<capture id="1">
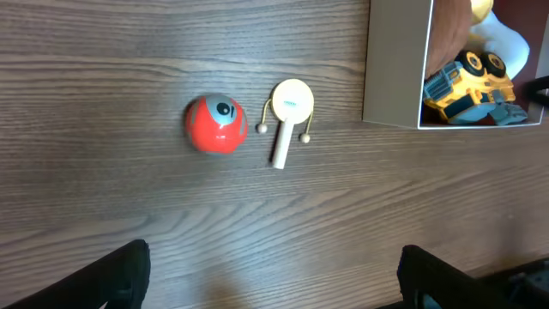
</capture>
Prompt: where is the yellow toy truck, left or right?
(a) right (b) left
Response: a

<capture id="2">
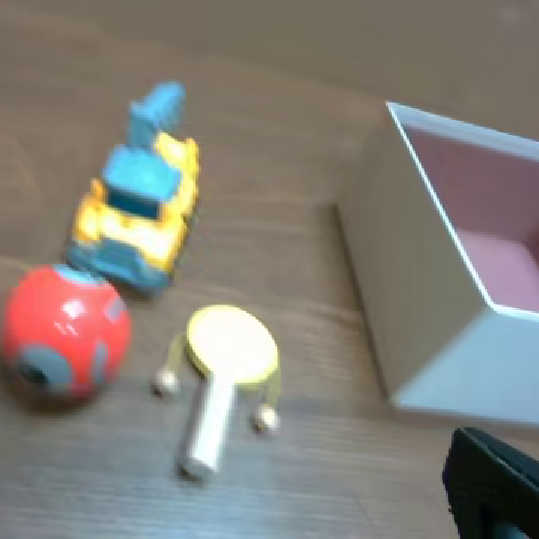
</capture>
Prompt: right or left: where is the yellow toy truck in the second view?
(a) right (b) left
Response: b

